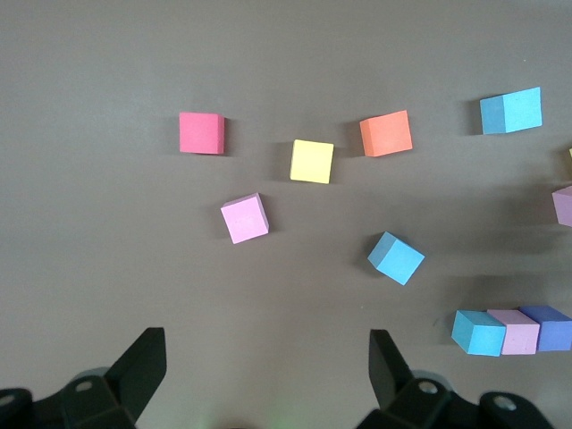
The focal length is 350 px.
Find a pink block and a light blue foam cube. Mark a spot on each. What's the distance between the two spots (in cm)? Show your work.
Pink block: pixel (201, 130), depth ≈ 52.8 cm
Light blue foam cube: pixel (479, 334), depth ≈ 61.6 cm
Difference across the image ≈ 58.6 cm
Depth difference = 61.6 − 52.8 = 8.8 cm
Straight-line distance = √(difference across the image² + depth difference²) = √(58.6² + 8.8²) = 59.3 cm
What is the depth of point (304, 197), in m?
0.615
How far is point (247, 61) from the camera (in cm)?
56.8
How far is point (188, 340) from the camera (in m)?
0.660
